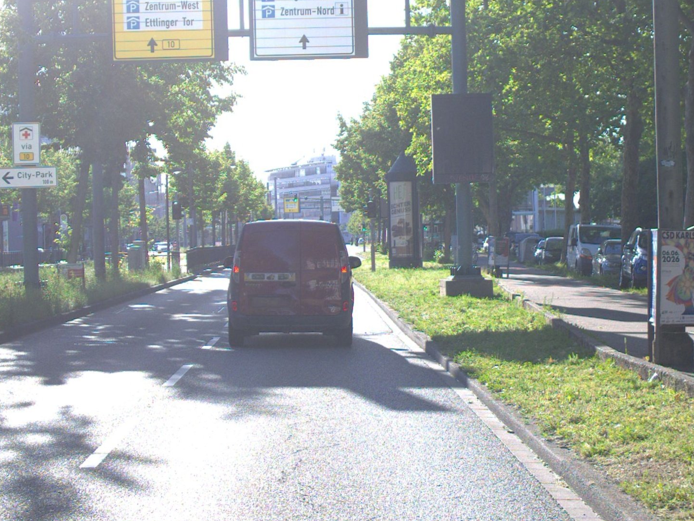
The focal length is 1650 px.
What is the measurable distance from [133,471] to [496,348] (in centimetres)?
1001

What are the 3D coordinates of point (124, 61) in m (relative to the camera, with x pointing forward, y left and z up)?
(40.96, 5.55, 4.92)

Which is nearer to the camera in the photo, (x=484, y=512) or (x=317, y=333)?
(x=484, y=512)

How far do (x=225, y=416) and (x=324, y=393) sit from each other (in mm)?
2225

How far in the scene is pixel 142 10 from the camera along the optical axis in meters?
35.1

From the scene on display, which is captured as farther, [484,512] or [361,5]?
[361,5]

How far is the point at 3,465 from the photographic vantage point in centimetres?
1111

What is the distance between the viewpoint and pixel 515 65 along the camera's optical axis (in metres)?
41.3

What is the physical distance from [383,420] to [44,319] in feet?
47.8

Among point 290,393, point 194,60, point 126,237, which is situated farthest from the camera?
point 126,237

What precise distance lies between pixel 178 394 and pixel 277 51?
19.8 meters

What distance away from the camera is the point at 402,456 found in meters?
11.5

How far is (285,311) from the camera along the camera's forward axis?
22.1 m

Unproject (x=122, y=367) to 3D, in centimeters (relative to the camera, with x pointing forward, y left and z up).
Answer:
(1979, 270, -128)

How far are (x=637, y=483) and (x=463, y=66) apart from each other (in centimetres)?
3521

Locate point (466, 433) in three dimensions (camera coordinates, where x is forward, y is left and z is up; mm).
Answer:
(12962, -941, -1352)

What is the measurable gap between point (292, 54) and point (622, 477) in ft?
85.5

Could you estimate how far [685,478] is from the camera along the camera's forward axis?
947 cm

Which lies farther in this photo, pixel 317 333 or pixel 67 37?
pixel 67 37

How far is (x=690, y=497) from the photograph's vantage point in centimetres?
886

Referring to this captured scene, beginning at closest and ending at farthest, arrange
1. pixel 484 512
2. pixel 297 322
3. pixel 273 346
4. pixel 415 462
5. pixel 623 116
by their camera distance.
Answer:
pixel 484 512 < pixel 415 462 < pixel 297 322 < pixel 273 346 < pixel 623 116

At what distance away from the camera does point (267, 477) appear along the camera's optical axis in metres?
10.6

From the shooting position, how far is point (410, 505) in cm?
943
